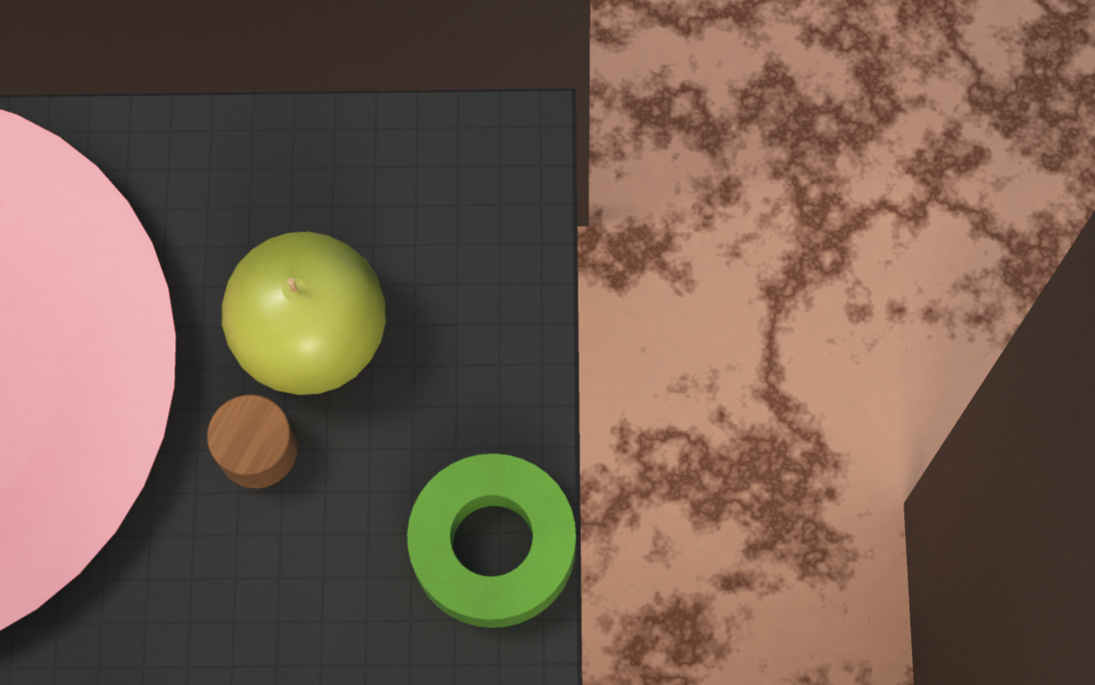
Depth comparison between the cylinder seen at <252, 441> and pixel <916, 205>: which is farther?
pixel <916, 205>
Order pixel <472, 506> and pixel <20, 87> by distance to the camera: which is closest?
pixel <472, 506>
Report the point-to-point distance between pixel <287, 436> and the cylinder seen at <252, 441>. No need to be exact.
13 mm
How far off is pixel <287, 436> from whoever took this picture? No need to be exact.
822 mm
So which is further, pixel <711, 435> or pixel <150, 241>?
pixel <711, 435>
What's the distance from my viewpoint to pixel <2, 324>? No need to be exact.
859 mm
